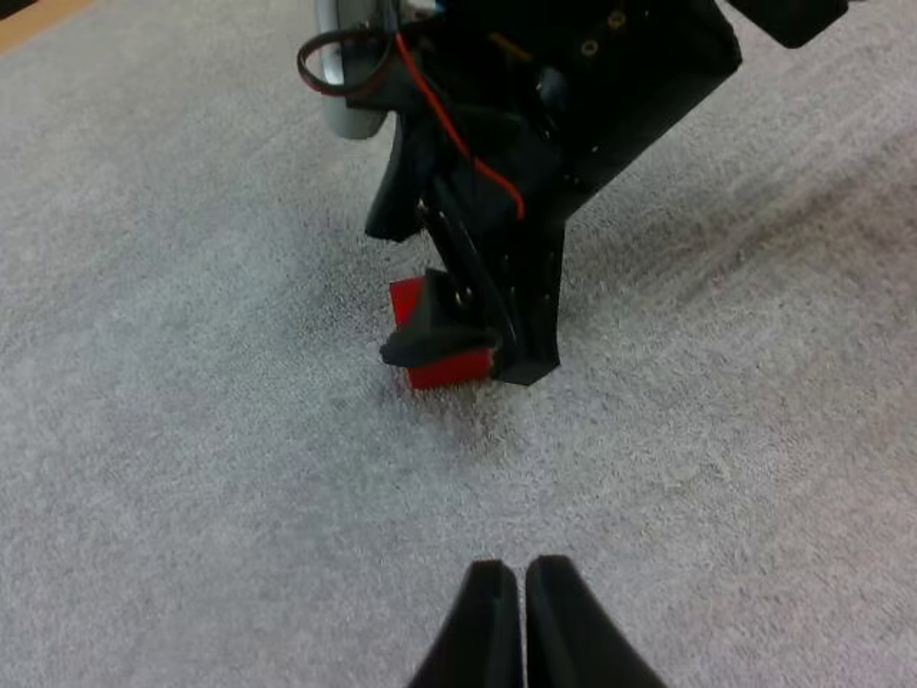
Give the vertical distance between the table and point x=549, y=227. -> 0.107 m
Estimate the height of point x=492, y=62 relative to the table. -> 0.167 m
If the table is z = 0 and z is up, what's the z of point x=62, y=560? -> 0.000 m
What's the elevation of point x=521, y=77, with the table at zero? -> 0.165 m
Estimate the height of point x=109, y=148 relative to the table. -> 0.000 m
